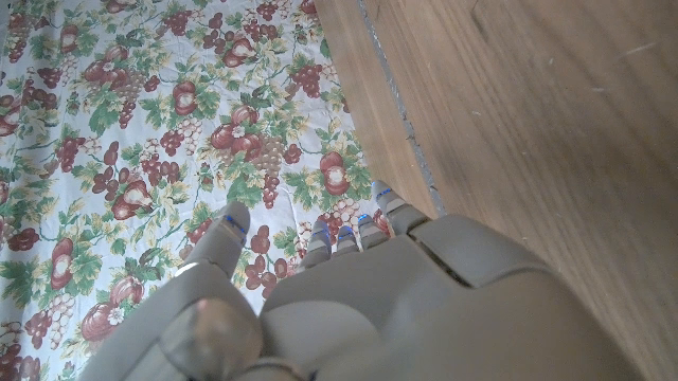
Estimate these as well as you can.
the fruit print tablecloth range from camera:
58.3 cm
